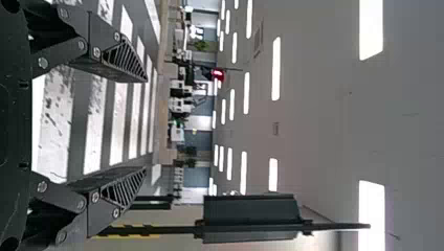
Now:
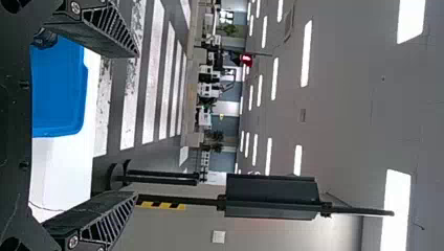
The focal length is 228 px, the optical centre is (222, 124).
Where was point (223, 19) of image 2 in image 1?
[193, 34]
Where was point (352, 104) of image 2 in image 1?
[323, 117]
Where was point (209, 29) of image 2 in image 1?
[180, 45]
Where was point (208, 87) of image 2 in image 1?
[180, 102]
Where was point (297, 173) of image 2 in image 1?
[274, 186]
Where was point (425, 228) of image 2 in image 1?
[399, 238]
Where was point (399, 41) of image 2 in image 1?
[361, 58]
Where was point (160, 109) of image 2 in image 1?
[130, 127]
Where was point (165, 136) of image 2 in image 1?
[136, 155]
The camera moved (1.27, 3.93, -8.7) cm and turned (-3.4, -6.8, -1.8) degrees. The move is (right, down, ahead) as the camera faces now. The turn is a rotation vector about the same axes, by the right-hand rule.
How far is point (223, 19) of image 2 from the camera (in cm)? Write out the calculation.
Same point in image 1: (193, 34)
Lens distortion: small
With the camera's turn undone = (193, 34) rotated by (3.4, 6.8, 1.8) degrees = (223, 18)
Parallax in y = 18 - 19 = -1 px, too small to triangulate
Estimated depth: about 1038.8 cm
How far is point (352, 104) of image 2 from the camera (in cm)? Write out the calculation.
Same point in image 1: (323, 117)
Lens distortion: small
With the camera's turn undone = (323, 117) rotated by (3.4, 6.8, 1.8) degrees = (358, 106)
Parallax in x = 358 - 352 = 6 px, too small to triangulate
Estimated depth: about 277.6 cm
